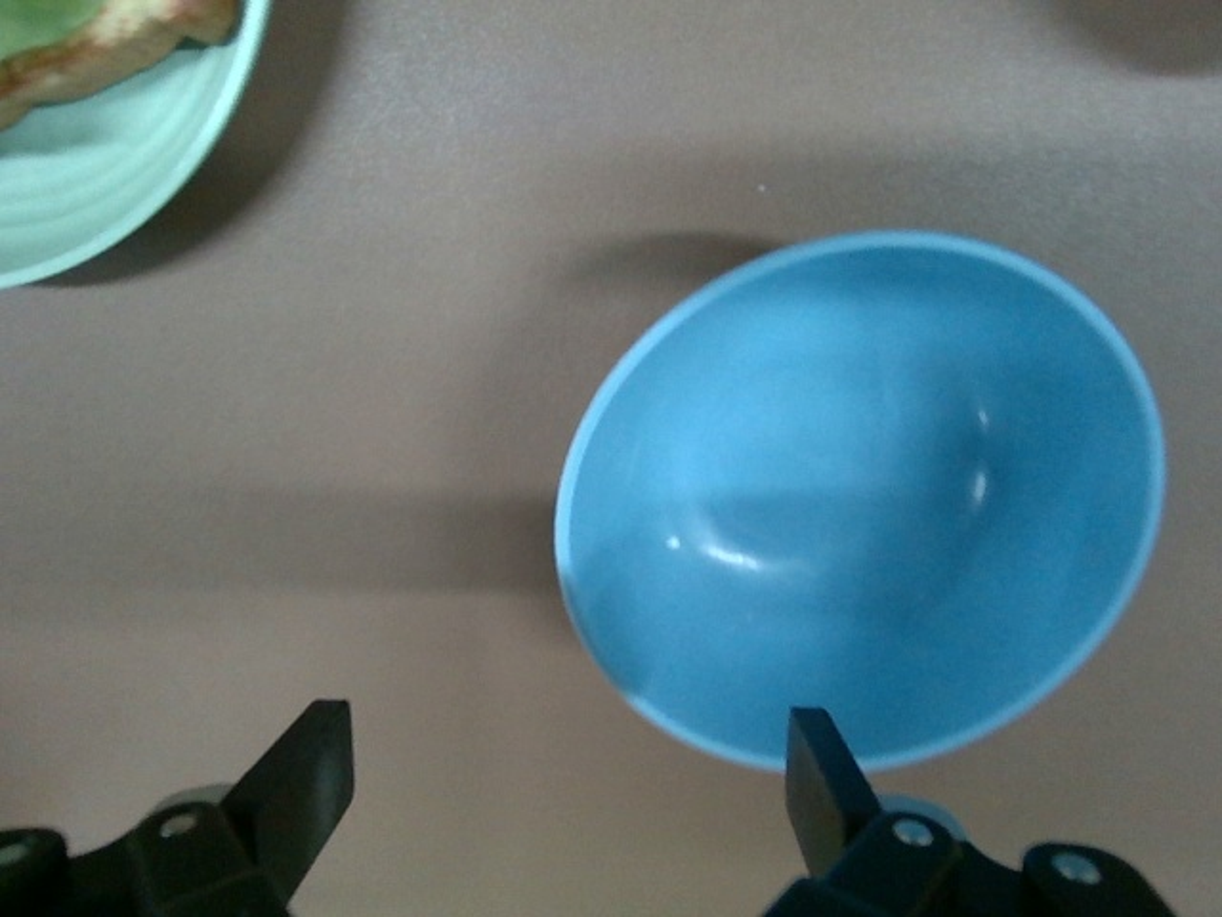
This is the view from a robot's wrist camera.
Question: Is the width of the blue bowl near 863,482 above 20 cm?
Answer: no

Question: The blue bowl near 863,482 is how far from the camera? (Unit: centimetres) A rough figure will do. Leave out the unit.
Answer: 22

